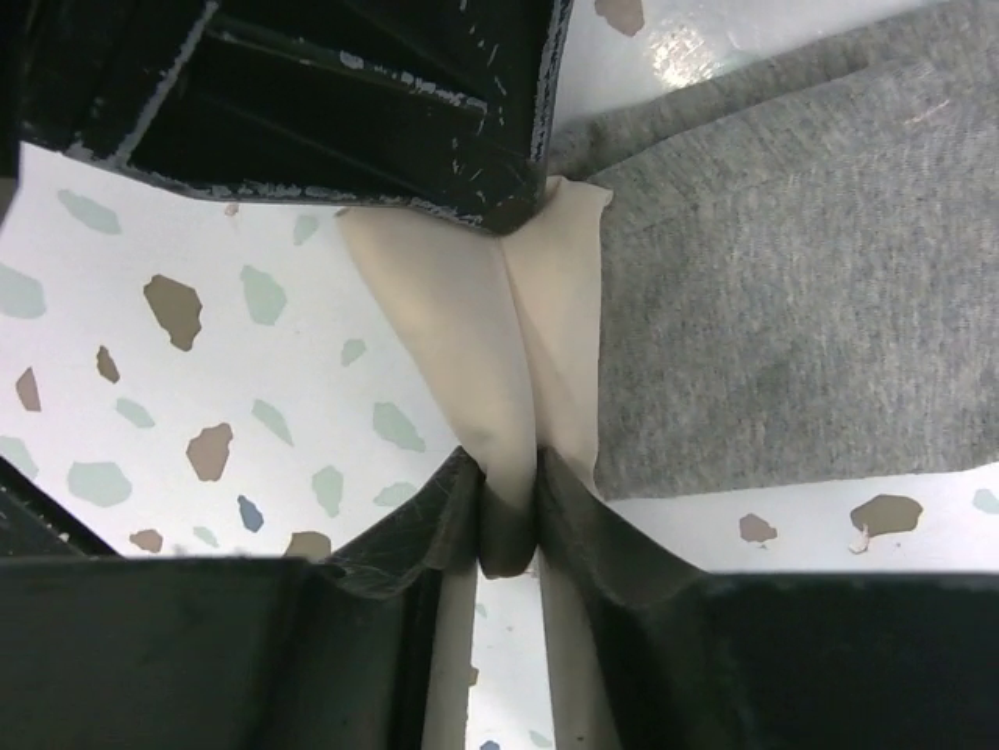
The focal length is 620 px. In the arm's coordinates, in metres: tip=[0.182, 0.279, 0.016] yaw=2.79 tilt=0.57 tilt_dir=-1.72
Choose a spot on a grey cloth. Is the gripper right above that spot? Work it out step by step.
Grey cloth: at (799, 233)
Going straight down, the gripper lands at: (506, 458)
Gap right in the image ≈ 0.063 m
Gap up in the image ≈ 0.054 m
Image right, in the arm's axes = (cos(yaw), sin(yaw)) = (cos(2.79), sin(2.79)) = (-0.939, 0.344)
Image up, in the arm's axes = (-sin(yaw), cos(yaw)) = (-0.344, -0.939)
Move = gap right × image right + gap up × image up = 0.063 × (-0.939, 0.344) + 0.054 × (-0.344, -0.939) = (-0.078, -0.029) m
Goal = tip + move = (0.182, 0.279) + (-0.078, -0.029) = (0.104, 0.250) m
Length of the move = √((-0.078)² + (-0.029)²) = 0.083 m
Lined up (within 0.02 m)? 0.083 ≥ 0.02, so no
